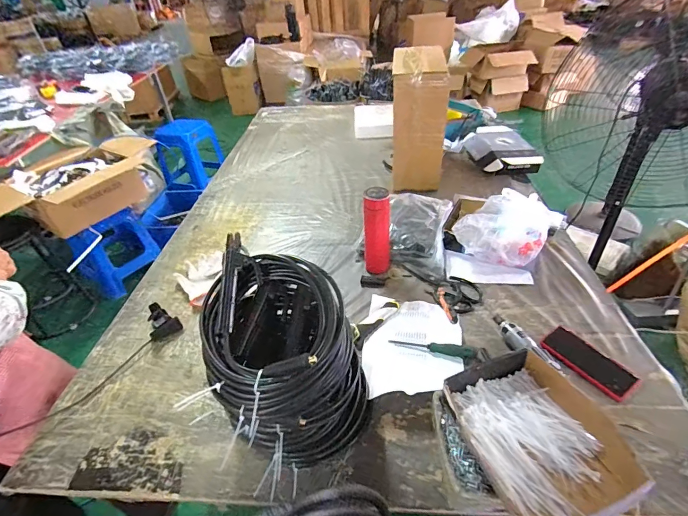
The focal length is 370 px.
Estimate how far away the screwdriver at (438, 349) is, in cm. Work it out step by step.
Edges: (390, 340), (475, 358)
Real span across the view ≈ 18.4 cm
Span in the image = √((475 - 390)² + (358 - 340)²) = 87 px
Distance from the camera = focal length × real span / span in the image = 370 × 18.4 / 87 = 78.3 cm
